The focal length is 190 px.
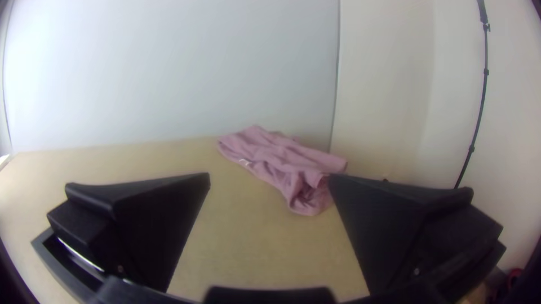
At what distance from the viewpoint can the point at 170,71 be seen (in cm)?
54.9

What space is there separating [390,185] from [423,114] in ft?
4.994

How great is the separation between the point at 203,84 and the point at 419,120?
1405 mm

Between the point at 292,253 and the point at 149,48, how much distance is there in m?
0.659

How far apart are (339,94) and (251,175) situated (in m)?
0.588

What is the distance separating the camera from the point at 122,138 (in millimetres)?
551

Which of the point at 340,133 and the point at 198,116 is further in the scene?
the point at 340,133

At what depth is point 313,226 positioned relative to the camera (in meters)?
0.246

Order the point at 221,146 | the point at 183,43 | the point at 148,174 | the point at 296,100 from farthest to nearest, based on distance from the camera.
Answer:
1. the point at 296,100
2. the point at 183,43
3. the point at 221,146
4. the point at 148,174

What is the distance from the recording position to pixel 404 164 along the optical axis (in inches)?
48.00

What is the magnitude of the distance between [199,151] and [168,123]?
0.779 ft

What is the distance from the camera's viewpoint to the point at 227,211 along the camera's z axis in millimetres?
271

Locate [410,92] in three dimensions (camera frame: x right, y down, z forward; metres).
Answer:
(0.879, -0.230, 0.974)

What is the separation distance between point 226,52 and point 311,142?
19.96 inches

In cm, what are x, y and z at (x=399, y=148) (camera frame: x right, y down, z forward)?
(88.0, 13.6, 110.9)

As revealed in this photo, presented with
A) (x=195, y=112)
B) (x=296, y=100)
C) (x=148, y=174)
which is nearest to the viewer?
(x=148, y=174)

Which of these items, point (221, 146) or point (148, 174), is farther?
point (221, 146)

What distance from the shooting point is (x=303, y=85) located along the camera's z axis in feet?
2.380

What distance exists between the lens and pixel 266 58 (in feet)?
2.116

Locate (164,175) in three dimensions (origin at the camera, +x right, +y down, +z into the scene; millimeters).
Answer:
(-219, 95, 346)

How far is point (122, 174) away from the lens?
1.063 feet

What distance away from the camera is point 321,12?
0.645 meters

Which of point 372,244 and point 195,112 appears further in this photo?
point 195,112
